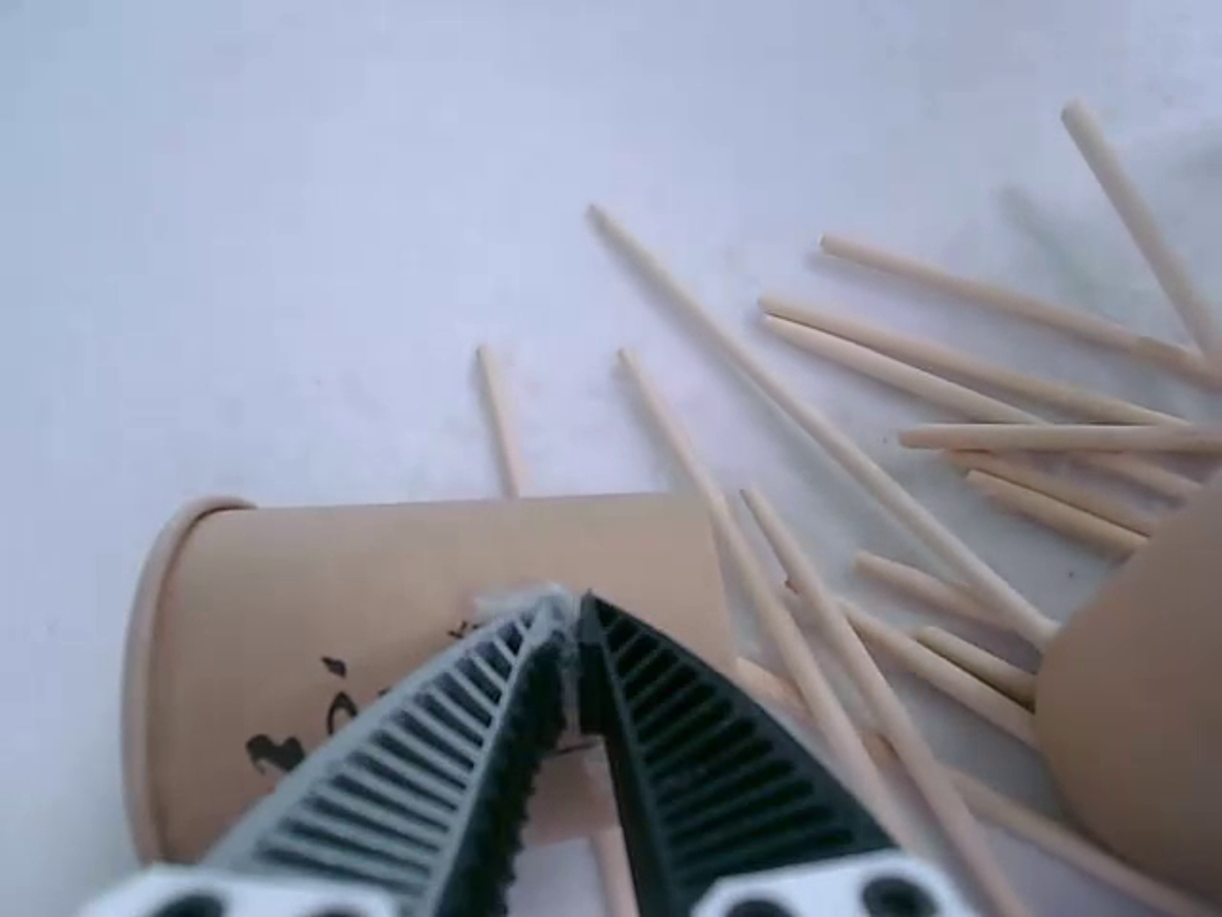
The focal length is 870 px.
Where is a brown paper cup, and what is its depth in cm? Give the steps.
Location: (277, 619)
Endpoints: (124, 706), (698, 502)
Size in pixels = sqrt((698 - 124)^2 + (706 - 502)^2) = 609 px
True size ≈ 8.9 cm
Distance = focal length * true size / size in pixels = 870 * 8.9 / 609 = 12.7 cm
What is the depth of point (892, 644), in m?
0.156
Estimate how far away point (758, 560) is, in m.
0.170
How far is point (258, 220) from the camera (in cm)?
22.3
